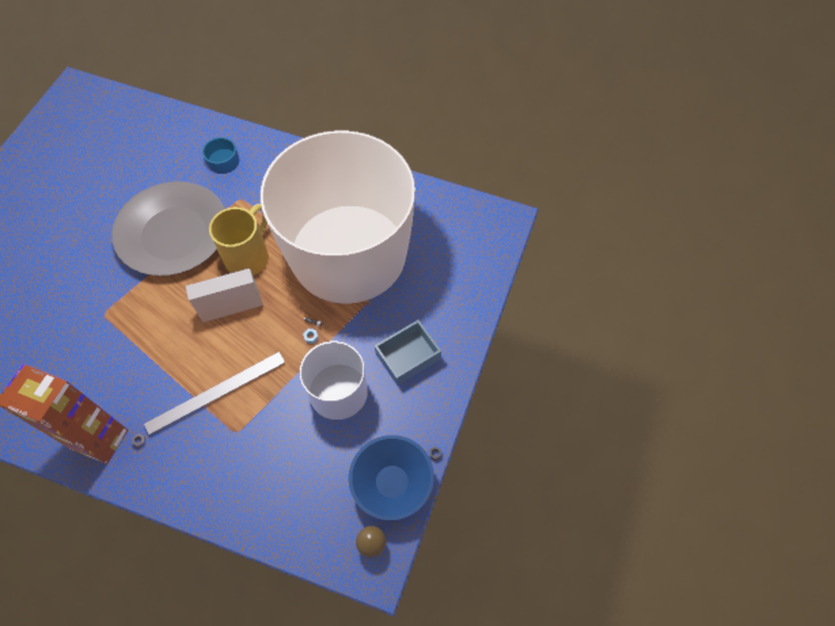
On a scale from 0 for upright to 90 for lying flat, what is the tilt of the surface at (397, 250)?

5°

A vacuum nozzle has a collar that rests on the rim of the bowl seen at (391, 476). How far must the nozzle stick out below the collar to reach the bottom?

3.0cm

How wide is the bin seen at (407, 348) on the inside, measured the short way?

5.6cm

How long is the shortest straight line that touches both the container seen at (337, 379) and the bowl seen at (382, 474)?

5.7cm

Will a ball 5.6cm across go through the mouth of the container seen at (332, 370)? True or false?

true

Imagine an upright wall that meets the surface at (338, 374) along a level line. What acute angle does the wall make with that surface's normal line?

0°

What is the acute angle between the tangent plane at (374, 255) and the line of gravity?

2°

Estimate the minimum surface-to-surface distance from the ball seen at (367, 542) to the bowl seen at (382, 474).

1.3cm

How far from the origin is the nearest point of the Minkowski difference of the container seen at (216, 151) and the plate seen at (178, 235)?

4.5cm

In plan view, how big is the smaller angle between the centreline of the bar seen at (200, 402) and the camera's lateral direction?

31°

